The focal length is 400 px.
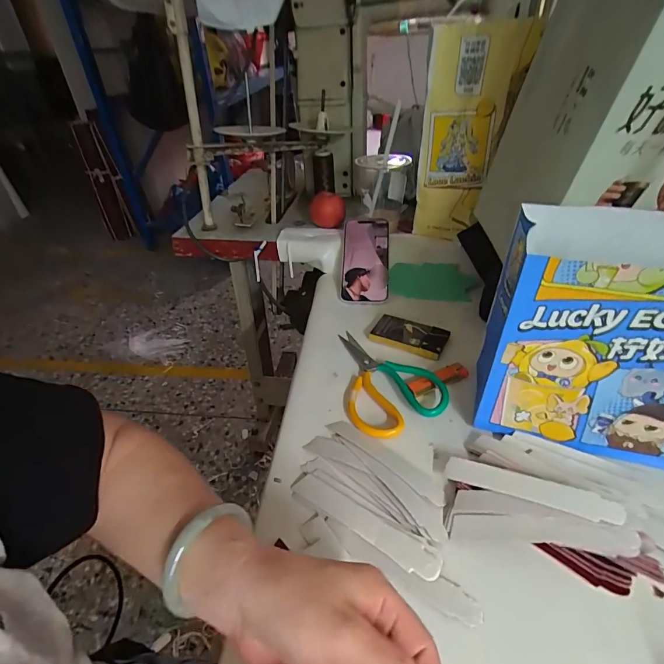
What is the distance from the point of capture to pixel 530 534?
1.071 ft

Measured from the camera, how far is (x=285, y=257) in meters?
0.739

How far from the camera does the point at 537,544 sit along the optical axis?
0.322m

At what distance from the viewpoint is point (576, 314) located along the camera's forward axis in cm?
32.3

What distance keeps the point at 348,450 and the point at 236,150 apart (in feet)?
2.015

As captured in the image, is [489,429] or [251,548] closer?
[251,548]

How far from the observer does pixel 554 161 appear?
0.384m

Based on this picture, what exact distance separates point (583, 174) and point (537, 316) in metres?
0.145

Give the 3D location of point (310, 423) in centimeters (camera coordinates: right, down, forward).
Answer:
(-2.4, 10.5, 45.3)

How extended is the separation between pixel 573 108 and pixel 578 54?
4.0cm

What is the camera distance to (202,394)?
1492mm

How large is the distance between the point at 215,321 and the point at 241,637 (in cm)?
176.0

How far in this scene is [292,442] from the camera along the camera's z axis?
17.08 inches

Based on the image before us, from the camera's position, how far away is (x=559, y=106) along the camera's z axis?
36.1 cm

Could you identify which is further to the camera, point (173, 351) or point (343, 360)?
point (173, 351)

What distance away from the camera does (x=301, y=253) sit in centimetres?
71.5

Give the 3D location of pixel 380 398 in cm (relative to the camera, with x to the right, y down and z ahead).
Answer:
(5.7, 8.0, 47.4)

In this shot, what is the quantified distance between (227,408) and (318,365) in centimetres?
101.5

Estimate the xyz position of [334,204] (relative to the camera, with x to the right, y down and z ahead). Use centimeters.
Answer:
(0.5, -24.0, 74.7)

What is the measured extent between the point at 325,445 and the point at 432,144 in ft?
1.389

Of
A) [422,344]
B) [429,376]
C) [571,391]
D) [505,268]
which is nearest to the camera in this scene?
[571,391]

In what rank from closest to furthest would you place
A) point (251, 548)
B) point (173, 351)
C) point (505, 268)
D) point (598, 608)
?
point (251, 548), point (598, 608), point (505, 268), point (173, 351)

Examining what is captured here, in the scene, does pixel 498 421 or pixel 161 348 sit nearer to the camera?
pixel 498 421
